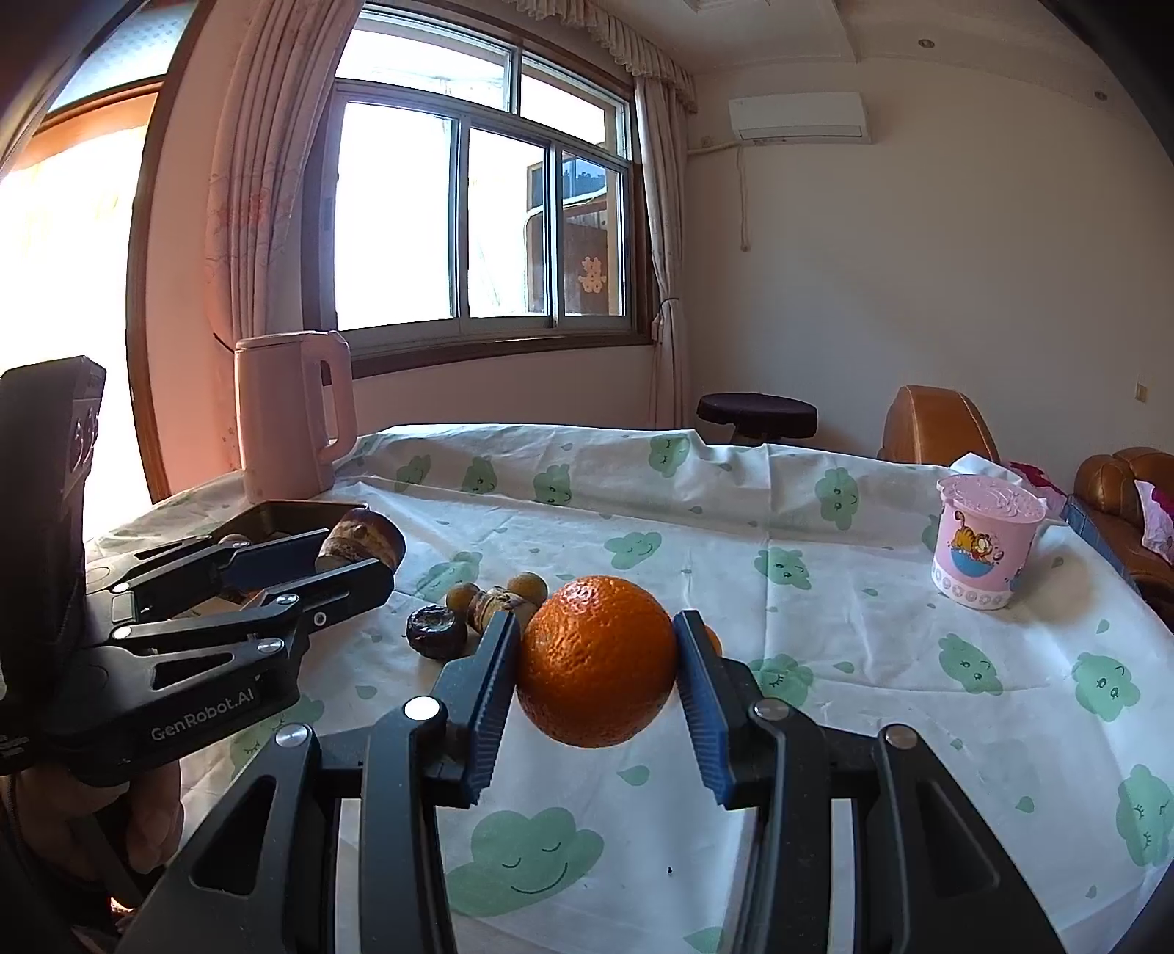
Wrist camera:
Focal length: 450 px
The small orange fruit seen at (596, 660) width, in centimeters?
roughly 3.7 centimeters

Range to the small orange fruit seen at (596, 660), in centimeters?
Looks like 9.5 centimeters.

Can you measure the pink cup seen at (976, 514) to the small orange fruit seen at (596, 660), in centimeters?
About 31.1 centimeters.

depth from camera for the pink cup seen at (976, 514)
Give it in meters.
Maybe 0.237 meters.

